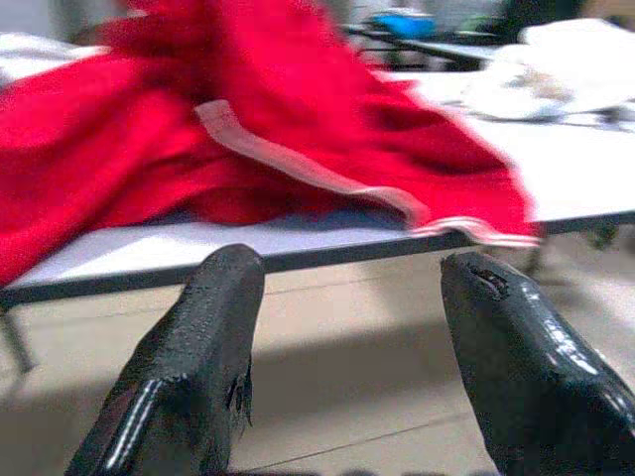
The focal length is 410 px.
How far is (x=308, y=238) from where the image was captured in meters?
0.275

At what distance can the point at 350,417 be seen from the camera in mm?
893

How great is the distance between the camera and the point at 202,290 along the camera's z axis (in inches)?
2.86

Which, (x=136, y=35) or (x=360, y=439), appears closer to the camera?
(x=136, y=35)

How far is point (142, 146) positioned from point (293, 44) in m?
0.128

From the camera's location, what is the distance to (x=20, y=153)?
224mm

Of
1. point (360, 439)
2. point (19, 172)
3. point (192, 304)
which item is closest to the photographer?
point (192, 304)

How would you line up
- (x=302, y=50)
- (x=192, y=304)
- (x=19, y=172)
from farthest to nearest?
(x=302, y=50) > (x=19, y=172) > (x=192, y=304)

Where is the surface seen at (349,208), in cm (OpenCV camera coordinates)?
(2.2, -2.2, 30.1)

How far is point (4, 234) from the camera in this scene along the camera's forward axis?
0.229 metres

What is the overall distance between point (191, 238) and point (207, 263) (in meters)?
0.190

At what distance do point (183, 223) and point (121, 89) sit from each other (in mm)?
98

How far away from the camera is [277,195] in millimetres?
291

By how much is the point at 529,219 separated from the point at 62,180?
31.1 centimetres

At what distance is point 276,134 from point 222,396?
8.50 inches

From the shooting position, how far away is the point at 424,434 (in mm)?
876

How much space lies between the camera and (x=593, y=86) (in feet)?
1.956

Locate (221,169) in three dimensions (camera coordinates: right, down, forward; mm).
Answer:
(-67, -47, 275)

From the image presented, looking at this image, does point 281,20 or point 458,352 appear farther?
point 281,20

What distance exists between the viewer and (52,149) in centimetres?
23.6

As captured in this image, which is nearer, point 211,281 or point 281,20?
point 211,281

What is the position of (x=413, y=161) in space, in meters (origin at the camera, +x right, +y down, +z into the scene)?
(0.073, -0.060, 0.315)

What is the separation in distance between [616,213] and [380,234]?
22.5 cm
